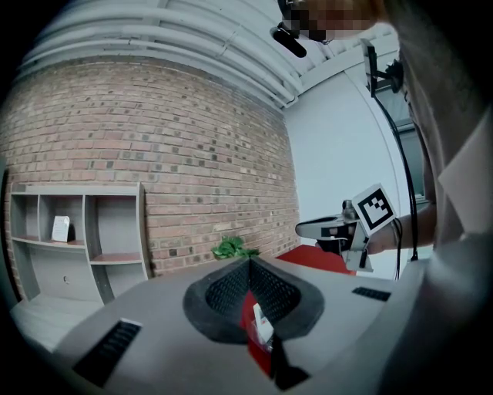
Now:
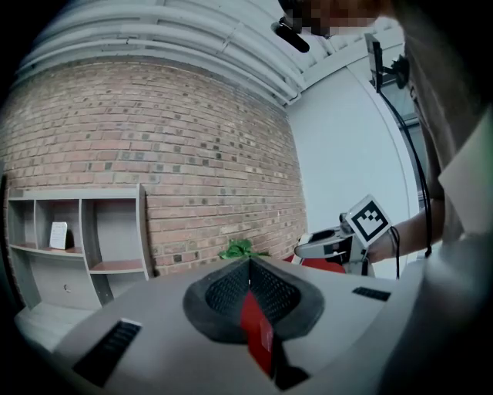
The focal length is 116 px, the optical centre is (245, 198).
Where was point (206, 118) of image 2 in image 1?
[204, 120]
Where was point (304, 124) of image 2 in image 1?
[300, 127]
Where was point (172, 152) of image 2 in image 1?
[171, 153]
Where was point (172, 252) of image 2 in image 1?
[168, 247]
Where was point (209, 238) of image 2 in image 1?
[203, 234]
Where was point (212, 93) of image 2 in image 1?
[210, 96]
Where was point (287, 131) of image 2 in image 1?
[283, 134]
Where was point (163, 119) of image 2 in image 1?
[163, 120]
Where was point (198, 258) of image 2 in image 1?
[192, 252]
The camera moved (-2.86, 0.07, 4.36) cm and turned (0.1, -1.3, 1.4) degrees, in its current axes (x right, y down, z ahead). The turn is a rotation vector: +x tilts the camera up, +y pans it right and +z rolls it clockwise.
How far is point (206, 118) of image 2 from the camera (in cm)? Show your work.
Match in image 1: (204, 120)
Lens distortion: too large to triangulate
Depth ≈ 70.9 cm
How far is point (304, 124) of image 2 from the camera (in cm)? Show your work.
Match in image 1: (300, 127)
Lens distortion: too large to triangulate
Depth ≈ 127.7 cm
